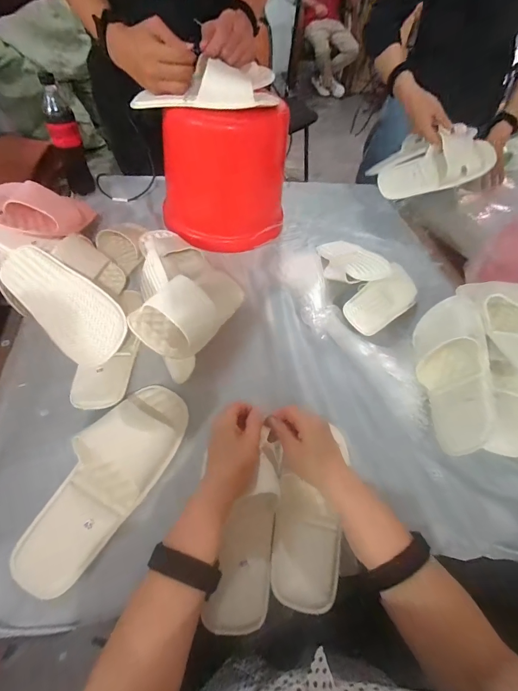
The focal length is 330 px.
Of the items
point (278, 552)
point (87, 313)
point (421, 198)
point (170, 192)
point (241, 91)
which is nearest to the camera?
point (278, 552)

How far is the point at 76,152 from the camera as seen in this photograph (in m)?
0.795

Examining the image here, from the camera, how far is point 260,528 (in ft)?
1.300

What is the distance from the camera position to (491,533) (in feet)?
1.485

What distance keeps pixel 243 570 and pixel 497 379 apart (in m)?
0.460

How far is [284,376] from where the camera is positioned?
554mm

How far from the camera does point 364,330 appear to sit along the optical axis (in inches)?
23.45

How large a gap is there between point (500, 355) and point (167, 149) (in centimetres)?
70.2

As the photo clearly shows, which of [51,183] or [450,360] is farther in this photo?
[51,183]

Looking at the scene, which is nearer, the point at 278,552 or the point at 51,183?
the point at 278,552

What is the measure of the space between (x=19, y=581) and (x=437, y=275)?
2.985 ft

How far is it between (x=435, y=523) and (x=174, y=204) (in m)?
0.760

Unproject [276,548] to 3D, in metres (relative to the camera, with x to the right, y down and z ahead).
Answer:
(0.021, 0.242, 0.388)

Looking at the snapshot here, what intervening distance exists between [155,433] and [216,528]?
154 mm

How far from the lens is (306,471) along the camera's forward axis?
0.385 meters

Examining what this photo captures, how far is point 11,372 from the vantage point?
0.506m

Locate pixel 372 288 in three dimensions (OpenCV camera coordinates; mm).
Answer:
(215, -107, 638)

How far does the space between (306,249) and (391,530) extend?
1.943 feet

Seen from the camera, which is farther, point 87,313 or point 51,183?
point 51,183

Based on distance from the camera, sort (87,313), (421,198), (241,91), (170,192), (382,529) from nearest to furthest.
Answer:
(382,529)
(87,313)
(241,91)
(170,192)
(421,198)

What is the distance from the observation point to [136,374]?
1.731ft

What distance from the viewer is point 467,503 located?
1.520 ft

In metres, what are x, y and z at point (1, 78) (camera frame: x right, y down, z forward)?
(-1.527, -1.583, 1.950)
